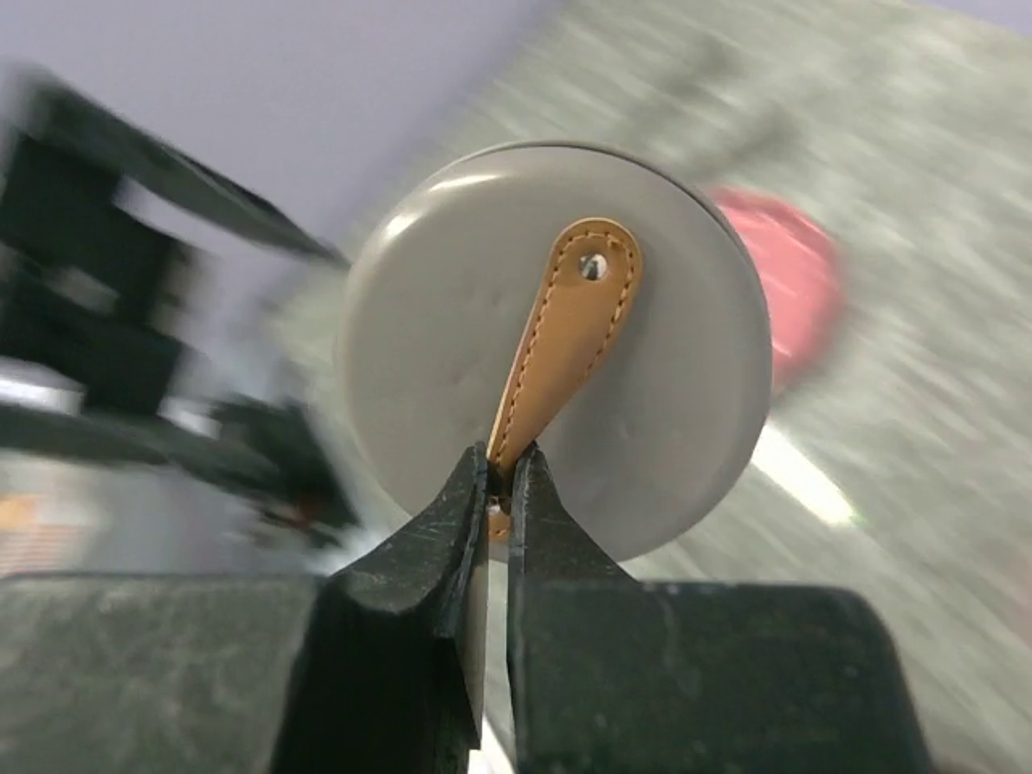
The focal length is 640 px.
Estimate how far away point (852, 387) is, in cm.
48.0
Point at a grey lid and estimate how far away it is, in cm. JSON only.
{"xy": [653, 442], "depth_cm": 14.6}
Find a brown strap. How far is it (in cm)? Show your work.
Pixel: (592, 273)
Edges: (536, 438), (611, 221)
Size in pixels = sqrt((611 - 536)^2 + (438 - 221)^2) = 230 px
True size ≈ 4.9 cm
Distance from the camera = focal length * true size / size in pixels = 640 * 4.9 / 230 = 13.6 cm
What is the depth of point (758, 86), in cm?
61.7
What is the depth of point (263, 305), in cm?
87.9
